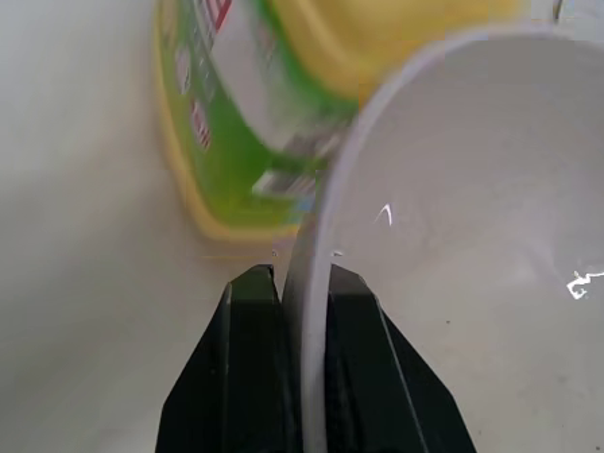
The point at <467, 263> and the point at <216, 97>: which one is nearer to the camera?
1: the point at <467, 263>
2: the point at <216, 97>
1

Checking: how far is the point at <545, 310> from my camera right now?
1: 14.9 cm
2: 127.2 cm
3: 30.5 cm
4: 62.3 cm
1

The point at <262, 70> and the point at <467, 263>: distance?
1: 5.5 cm
2: 7.9 cm
3: 2.7 cm
4: 3.9 cm
2

What's nearer the camera in this picture, the point at <247, 131> or the point at <325, 281>?
1: the point at <325, 281>
2: the point at <247, 131>
1

How much distance separates the camera from the point at <262, 70>?
1: 15.5 cm
2: 46.7 cm
3: 26.9 cm
4: 81.2 cm
1

How far away does the point at <523, 418> sit from the point where this was shot?
1: 7.0 cm
2: 14.1 cm
3: 28.5 cm
2

